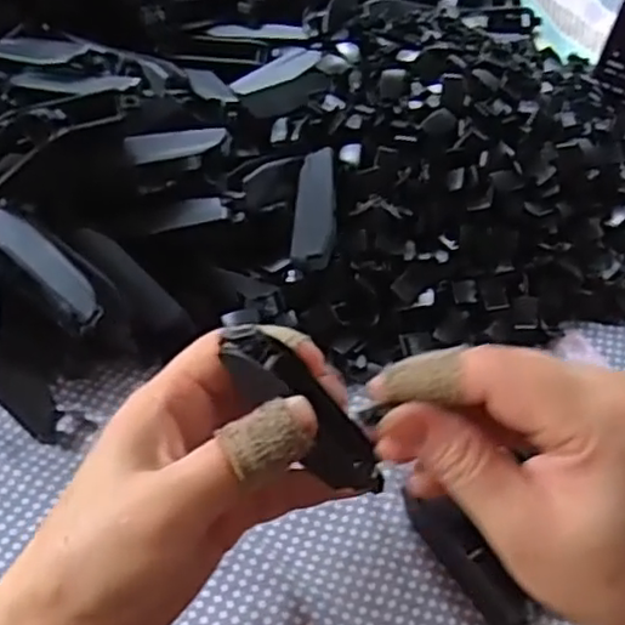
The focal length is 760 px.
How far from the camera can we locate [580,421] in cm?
20.8

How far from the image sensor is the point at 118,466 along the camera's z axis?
238 mm

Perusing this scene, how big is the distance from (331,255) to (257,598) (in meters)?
0.164

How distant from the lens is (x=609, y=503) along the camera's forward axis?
0.681 feet

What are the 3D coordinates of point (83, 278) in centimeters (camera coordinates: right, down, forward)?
(-10.2, -1.5, 34.2)

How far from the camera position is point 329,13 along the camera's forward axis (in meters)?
0.459

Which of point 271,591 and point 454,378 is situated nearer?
point 454,378

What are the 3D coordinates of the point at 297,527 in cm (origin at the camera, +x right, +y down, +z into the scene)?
(-0.6, 9.3, 32.7)

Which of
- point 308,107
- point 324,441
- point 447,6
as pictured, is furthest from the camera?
point 447,6

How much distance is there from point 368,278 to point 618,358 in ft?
0.445

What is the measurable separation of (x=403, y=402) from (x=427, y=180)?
7.60 inches

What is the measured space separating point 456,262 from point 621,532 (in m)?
0.198

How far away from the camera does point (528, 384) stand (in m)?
0.215

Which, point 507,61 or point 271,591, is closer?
point 271,591

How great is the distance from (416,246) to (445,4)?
21.0 cm

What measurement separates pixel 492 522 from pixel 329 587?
0.111 metres

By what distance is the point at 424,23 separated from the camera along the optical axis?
1.506 ft

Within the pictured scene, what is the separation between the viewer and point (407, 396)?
0.746 ft

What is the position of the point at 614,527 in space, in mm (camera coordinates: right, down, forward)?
(84, 60, 208)

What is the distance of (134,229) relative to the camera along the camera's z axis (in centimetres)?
40.5

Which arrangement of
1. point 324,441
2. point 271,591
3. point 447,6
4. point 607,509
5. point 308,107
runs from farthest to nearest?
point 447,6
point 308,107
point 271,591
point 324,441
point 607,509

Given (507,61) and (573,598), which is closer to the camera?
(573,598)

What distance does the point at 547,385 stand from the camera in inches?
8.42
